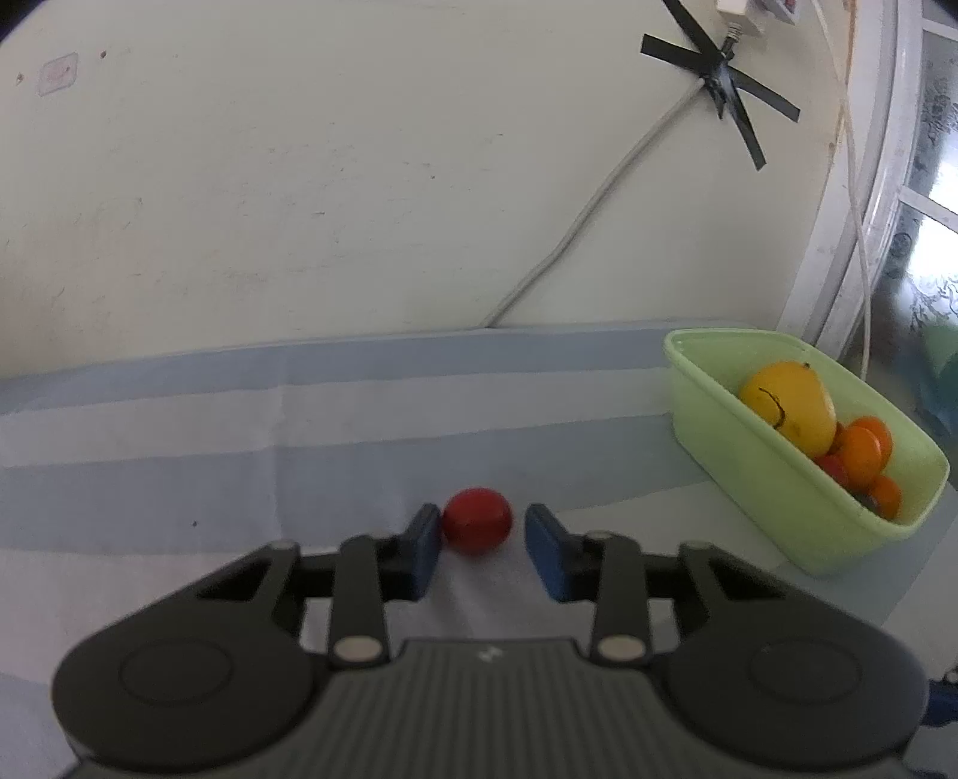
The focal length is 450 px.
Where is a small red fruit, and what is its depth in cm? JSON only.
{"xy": [478, 519], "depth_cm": 14.8}
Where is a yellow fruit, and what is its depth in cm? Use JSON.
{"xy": [791, 408], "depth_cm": 19.3}
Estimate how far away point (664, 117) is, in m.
0.282
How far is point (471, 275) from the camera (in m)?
0.318
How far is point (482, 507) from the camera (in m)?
0.151
